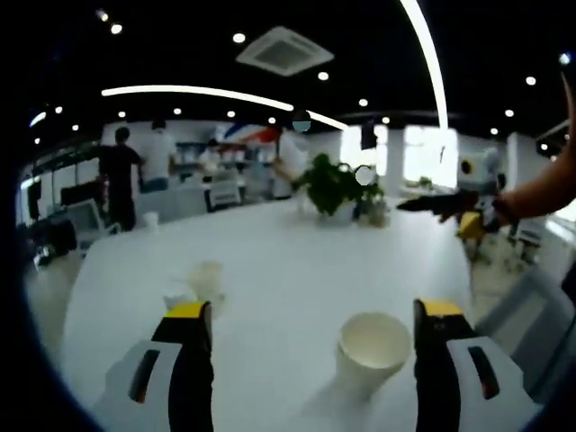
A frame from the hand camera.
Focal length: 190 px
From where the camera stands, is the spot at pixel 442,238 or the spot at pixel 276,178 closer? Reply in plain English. Depth-wise, of the spot at pixel 442,238 and the spot at pixel 276,178, the nearer is the spot at pixel 442,238.
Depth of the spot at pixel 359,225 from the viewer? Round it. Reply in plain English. The spot at pixel 359,225 sits 3 feet from the camera.
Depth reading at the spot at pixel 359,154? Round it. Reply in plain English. From the lens, the spot at pixel 359,154 is about 19 feet away.
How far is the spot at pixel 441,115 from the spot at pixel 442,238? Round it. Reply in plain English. The distance separating the spot at pixel 441,115 and the spot at pixel 442,238 is roughly 13 feet.
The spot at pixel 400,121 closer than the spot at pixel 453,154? No.
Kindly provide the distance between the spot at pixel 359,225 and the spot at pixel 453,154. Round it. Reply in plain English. distance from the spot at pixel 359,225 to the spot at pixel 453,154 is roughly 17 feet
